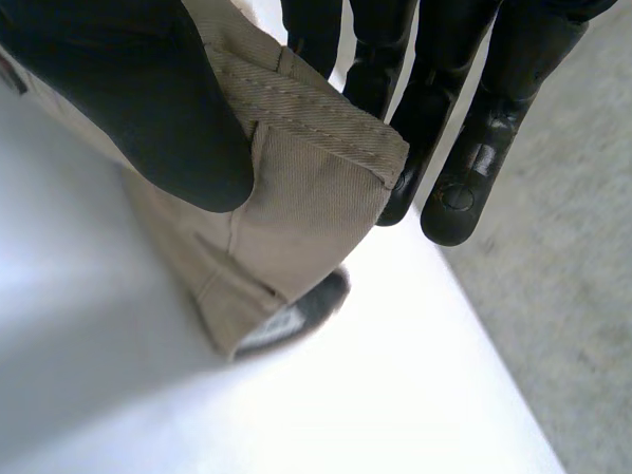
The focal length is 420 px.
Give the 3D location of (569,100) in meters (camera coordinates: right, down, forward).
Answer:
(0.353, -0.190, 0.569)

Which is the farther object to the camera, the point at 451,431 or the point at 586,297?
the point at 586,297

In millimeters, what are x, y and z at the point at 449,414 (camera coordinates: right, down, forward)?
(155, 205, 479)

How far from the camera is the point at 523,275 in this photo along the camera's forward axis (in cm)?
62.6

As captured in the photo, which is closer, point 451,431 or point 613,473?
point 451,431

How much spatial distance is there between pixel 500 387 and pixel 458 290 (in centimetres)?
15.3

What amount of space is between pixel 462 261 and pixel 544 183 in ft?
0.557

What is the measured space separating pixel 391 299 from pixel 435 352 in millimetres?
95

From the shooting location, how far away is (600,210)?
56.2 cm

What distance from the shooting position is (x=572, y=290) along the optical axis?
59.2 centimetres

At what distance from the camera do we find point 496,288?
25.62 inches

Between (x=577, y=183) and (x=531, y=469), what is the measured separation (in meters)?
0.400

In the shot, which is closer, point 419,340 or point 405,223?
point 419,340

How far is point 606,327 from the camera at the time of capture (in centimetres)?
57.3

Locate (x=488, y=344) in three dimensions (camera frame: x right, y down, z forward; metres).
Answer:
(0.272, 0.169, 0.650)

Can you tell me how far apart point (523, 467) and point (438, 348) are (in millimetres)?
208

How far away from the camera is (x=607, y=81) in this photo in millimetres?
543

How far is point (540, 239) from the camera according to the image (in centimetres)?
60.8

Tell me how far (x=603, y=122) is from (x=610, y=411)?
15.88 inches

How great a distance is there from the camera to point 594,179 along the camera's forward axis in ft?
1.843

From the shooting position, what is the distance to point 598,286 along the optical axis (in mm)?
573
